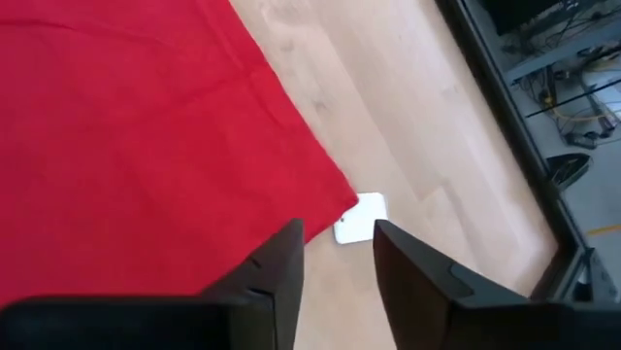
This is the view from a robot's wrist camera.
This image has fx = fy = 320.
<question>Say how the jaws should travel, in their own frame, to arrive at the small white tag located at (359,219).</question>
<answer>Right 25 millimetres, down 60 millimetres and forward 119 millimetres.</answer>
